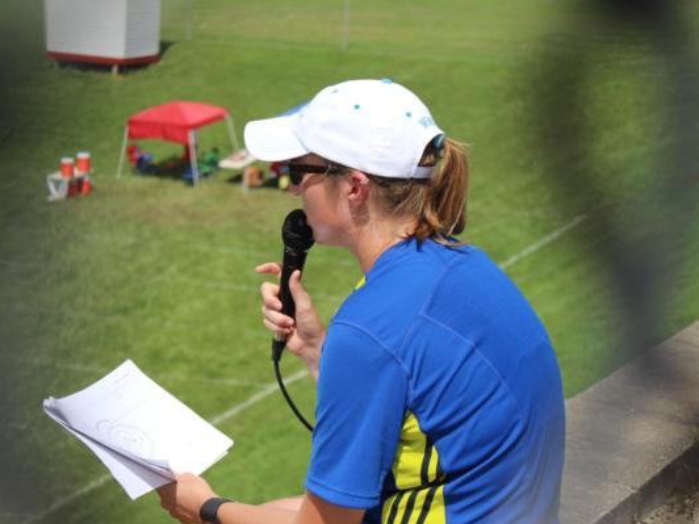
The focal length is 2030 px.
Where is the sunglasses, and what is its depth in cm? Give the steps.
Pixel: (309, 168)
Endpoints: (287, 172), (342, 168)
Size in the image = sqrt((342 - 287)**2 + (172 - 168)**2) = 55 px
True size ~ 7.2 cm
Distance = focal length * true size / size in the image = 2030 * 7.2 / 55 = 265.7 cm
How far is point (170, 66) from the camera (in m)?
1.725
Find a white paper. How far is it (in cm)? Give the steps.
Pixel: (138, 430)
Endpoints: (47, 398), (216, 461)
Size in the image = sqrt((216 - 47)**2 + (461 - 398)**2) = 180 px
True size ~ 24.5 cm
Distance = focal length * true size / size in the image = 2030 * 24.5 / 180 = 276.3 cm
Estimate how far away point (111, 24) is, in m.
1.559
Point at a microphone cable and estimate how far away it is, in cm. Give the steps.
Pixel: (288, 395)
Endpoints: (273, 344), (309, 431)
Size in the image = sqrt((309 - 273)**2 + (431 - 344)**2) = 94 px
True size ~ 14.6 cm
Distance = focal length * true size / size in the image = 2030 * 14.6 / 94 = 315.3 cm
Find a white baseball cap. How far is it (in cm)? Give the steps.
Pixel: (351, 129)
Endpoints: (243, 131), (440, 129)
Size in the image = sqrt((440 - 243)**2 + (131 - 129)**2) = 197 px
True size ~ 24.9 cm
Distance = focal length * true size / size in the image = 2030 * 24.9 / 197 = 256.6 cm
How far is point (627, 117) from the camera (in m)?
1.744
